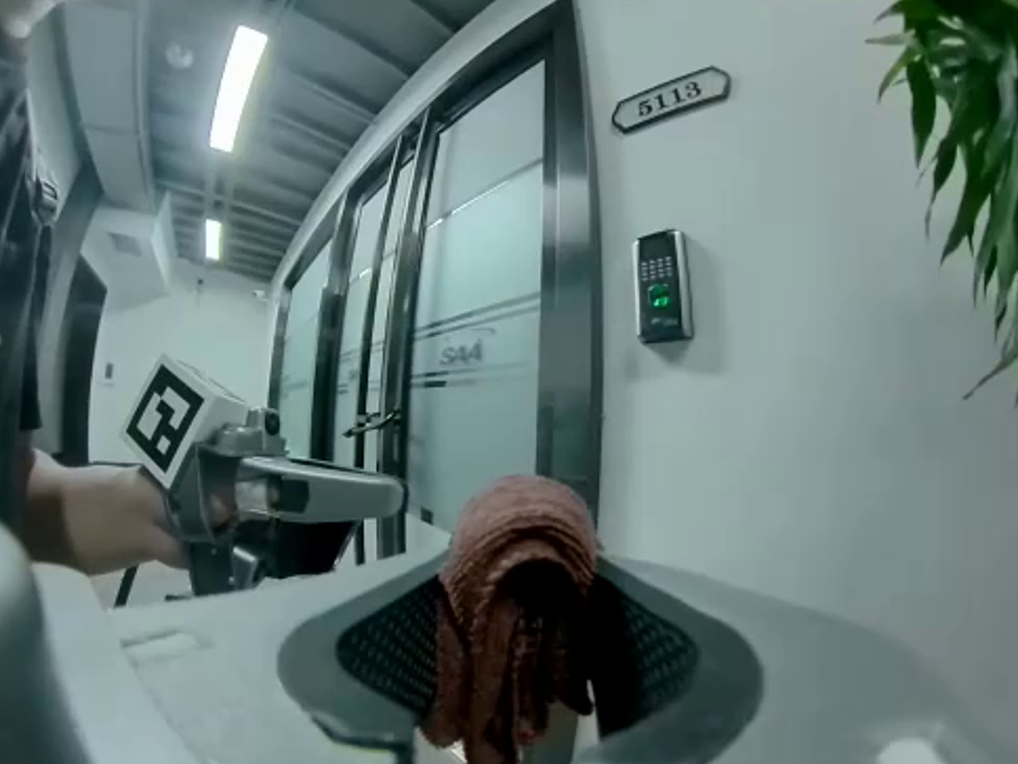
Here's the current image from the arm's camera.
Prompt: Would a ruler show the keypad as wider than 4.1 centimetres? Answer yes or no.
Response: yes

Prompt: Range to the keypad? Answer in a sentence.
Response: From where the picture was taken, the keypad is about 48 centimetres away.

